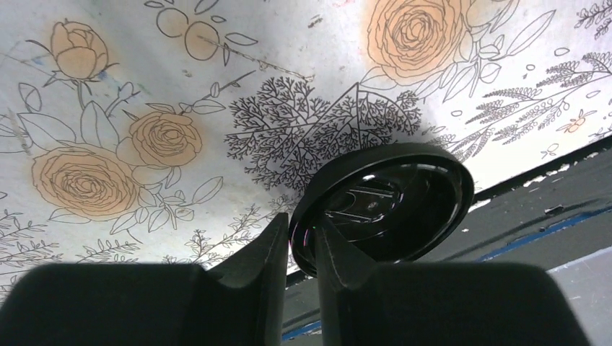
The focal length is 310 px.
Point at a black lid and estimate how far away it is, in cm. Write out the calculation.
Pixel: (392, 191)
Endpoints: (291, 219), (472, 191)
Apparent span = sqrt((472 - 291)^2 + (219 - 191)^2) = 183 px
True span: about 8.6 cm
Distance from the camera = focal length * true span / apparent span = 310 * 8.6 / 183 = 14.6 cm
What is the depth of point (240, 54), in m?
0.109
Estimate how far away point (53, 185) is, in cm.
12.9
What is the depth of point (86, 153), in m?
0.122
